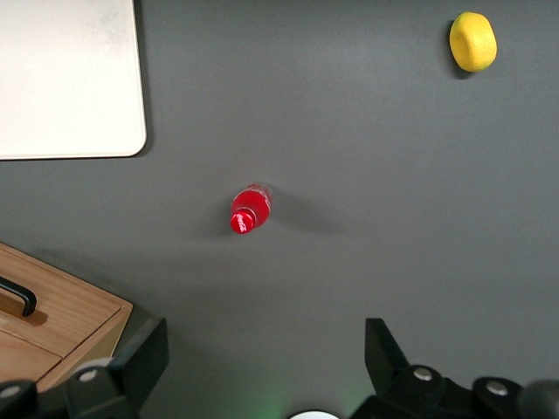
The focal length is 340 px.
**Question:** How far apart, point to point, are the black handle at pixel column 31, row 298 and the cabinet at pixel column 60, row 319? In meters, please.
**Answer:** 0.050 meters.

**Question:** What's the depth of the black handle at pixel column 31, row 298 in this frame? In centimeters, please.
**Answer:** 48.4 centimeters.

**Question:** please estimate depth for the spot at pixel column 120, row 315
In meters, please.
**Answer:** 0.569 meters.

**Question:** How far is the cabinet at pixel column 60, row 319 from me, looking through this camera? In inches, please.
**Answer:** 19.6 inches.

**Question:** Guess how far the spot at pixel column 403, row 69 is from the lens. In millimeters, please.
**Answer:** 531 millimeters.

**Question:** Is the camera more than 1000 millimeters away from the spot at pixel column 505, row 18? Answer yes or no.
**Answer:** No.

